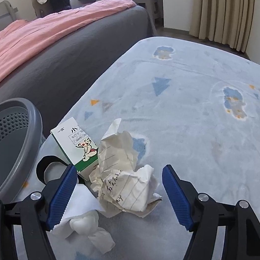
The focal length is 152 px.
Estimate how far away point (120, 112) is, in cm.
23.1
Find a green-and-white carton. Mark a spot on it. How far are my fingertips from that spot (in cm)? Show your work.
Where the fingertips would meet: at (121, 169), depth: about 12.9 cm
Green-and-white carton: at (78, 145), depth: about 17.1 cm
Ahead = object depth - fingertip depth = 17.1 - 12.9 = 4.2 cm
Right of the fingertips: about -5.0 cm
Down from the fingertips: about -1.6 cm
Distance = sqrt(ahead^2 + right^2 + down^2) = sqrt(4.2^2 + (-5.0)^2 + (-1.6)^2) = 6.7 cm
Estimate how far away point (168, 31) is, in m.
1.57
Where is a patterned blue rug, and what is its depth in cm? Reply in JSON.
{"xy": [206, 111], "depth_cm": 21.3}
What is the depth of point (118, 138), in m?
0.12
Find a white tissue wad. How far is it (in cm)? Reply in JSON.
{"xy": [85, 219], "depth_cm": 11.8}
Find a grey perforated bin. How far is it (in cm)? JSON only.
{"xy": [31, 120], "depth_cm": 22.1}
